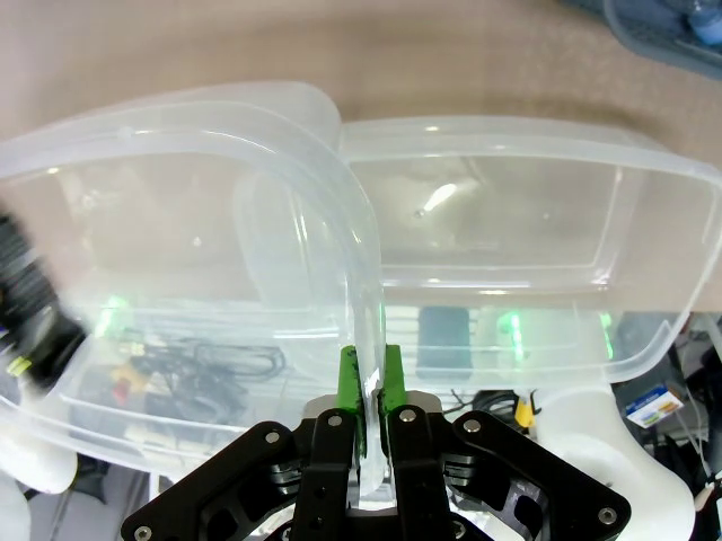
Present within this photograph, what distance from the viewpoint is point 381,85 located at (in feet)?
0.877

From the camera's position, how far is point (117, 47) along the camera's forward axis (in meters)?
0.253

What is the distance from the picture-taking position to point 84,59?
0.257 meters

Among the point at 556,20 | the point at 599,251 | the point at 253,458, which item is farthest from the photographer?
the point at 599,251

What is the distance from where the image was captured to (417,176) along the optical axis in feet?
1.029

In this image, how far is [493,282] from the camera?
14.85 inches

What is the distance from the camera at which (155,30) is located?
0.804 feet

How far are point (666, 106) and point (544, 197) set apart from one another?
0.134m

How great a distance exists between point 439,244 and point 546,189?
0.344ft

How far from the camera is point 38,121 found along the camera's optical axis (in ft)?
0.980

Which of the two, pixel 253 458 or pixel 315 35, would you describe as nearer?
pixel 253 458

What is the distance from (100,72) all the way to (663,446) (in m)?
2.854

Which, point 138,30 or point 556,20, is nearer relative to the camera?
point 556,20

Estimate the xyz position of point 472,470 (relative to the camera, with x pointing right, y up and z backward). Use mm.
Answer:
(29, -50, -95)

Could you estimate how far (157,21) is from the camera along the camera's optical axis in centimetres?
24.0

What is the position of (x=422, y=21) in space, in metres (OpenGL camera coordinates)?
(0.040, 0.171, -0.233)

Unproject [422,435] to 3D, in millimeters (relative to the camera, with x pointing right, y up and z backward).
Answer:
(15, -40, -98)

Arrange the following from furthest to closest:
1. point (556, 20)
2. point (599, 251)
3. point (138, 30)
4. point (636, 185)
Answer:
point (599, 251) → point (636, 185) → point (138, 30) → point (556, 20)

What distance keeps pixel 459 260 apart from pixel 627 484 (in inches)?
12.11

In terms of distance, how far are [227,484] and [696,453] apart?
2504 mm

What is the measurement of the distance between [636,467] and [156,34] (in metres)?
0.609

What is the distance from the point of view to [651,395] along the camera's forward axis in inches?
47.67

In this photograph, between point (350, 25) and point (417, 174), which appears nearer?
point (350, 25)
